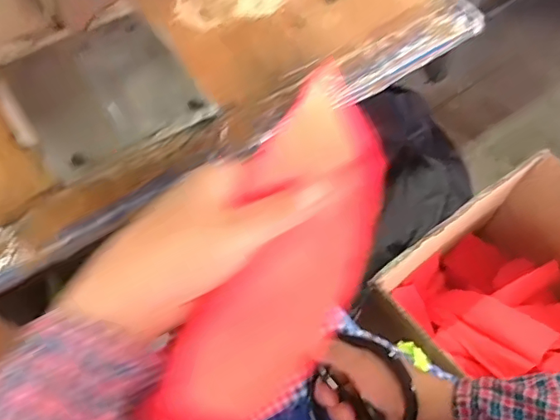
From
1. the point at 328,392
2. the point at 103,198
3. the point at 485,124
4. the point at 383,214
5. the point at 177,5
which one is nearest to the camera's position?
the point at 103,198

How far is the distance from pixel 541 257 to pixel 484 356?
0.219 m

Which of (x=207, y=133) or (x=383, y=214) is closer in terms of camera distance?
(x=207, y=133)

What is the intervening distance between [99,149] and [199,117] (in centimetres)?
7.7

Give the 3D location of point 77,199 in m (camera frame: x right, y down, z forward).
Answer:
(-0.141, -0.005, 0.371)

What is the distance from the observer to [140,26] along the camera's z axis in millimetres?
463

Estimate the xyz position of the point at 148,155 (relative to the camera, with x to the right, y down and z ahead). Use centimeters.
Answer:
(-9.5, -3.7, 39.0)

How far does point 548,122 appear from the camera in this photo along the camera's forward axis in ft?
4.791

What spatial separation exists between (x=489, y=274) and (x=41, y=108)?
2.870ft

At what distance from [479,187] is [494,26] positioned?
1.616 feet

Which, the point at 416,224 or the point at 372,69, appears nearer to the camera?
the point at 372,69

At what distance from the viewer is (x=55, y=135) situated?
396 mm

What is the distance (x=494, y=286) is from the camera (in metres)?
1.024

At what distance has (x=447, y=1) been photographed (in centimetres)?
50.0

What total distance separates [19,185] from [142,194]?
89 mm

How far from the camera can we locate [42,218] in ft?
1.190

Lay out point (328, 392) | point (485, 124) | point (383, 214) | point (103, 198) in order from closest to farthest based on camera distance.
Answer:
point (103, 198) < point (328, 392) < point (383, 214) < point (485, 124)

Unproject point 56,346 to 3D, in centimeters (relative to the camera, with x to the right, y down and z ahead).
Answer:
(-9.5, 5.9, 21.6)

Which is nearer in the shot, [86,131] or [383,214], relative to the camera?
[86,131]

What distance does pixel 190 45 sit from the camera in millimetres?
454

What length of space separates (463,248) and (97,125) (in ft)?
2.661

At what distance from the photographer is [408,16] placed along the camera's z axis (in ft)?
1.607

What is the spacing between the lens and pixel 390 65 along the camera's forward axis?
453 millimetres
